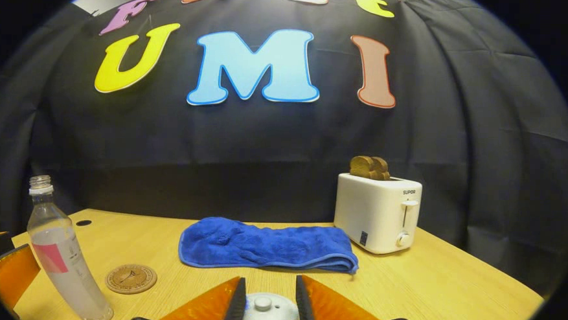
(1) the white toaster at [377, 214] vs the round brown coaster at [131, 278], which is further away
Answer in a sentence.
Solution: Of the white toaster at [377, 214] and the round brown coaster at [131, 278], the one with the larger depth is the white toaster.
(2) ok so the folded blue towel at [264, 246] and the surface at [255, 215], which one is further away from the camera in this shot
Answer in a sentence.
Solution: Ranking the folded blue towel at [264, 246] and the surface at [255, 215] by depth, the farther comes out as the surface at [255, 215].
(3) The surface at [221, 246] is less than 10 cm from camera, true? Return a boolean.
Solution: False
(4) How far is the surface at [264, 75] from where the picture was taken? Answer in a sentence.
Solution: The camera sees the surface at [264, 75] at a depth of 58.1 cm.
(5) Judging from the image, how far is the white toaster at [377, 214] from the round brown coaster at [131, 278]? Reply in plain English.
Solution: Straight-line distance, the white toaster at [377, 214] to the round brown coaster at [131, 278]: 44.6 cm.
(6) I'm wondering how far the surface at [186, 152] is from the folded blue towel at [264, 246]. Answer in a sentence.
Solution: The distance separating the folded blue towel at [264, 246] and the surface at [186, 152] is roughly 38.2 cm.
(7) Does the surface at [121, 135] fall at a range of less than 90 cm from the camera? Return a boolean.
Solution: True
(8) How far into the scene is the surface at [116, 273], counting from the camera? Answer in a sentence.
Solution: The estimated depth of the surface at [116, 273] from the camera is 19.9 cm.
